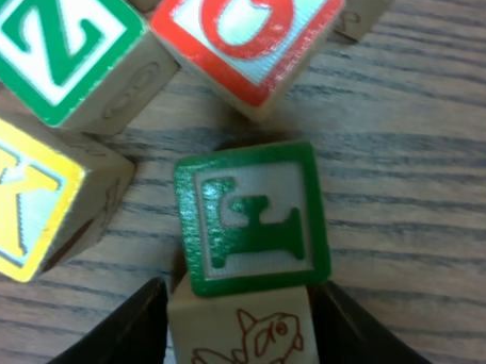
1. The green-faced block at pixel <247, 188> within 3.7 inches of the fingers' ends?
Yes
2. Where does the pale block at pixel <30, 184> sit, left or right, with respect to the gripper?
Left, as far as I can tell.
